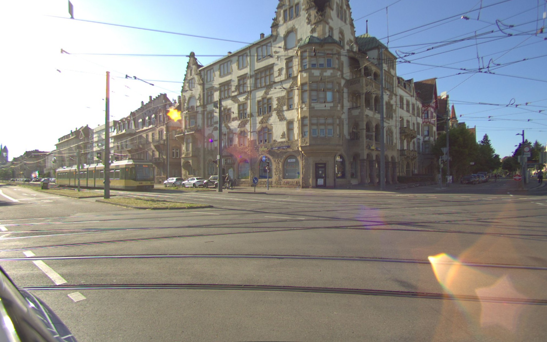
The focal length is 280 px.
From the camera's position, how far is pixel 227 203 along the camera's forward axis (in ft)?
48.6

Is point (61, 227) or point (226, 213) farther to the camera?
point (226, 213)

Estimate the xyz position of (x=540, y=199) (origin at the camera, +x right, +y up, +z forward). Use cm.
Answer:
(1422, -149, 1488)

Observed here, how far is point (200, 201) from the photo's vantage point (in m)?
15.8

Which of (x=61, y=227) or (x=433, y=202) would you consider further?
(x=433, y=202)

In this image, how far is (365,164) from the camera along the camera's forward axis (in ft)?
108

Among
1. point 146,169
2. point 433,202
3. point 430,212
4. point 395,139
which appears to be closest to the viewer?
point 430,212

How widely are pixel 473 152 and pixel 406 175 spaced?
1701 cm

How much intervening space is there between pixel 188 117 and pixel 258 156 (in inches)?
655

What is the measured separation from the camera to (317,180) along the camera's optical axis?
31471 mm

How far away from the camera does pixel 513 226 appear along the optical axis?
7.52 m

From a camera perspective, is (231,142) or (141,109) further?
(141,109)

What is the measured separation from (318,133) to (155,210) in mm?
21504

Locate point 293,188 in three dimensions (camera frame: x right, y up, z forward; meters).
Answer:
(2.64, -1.91, 30.57)

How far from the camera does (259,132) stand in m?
36.8

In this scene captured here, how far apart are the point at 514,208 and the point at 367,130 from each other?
27473mm

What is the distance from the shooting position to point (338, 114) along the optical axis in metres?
30.7

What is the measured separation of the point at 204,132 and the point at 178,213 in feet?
118

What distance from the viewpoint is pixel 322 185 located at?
103 ft

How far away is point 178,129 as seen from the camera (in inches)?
2186

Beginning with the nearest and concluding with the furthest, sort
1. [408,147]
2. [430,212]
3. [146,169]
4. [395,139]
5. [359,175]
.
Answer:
1. [430,212]
2. [146,169]
3. [359,175]
4. [395,139]
5. [408,147]

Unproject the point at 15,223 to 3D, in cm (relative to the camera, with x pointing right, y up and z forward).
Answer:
(-780, -160, 873)

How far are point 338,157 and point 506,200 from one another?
21158mm
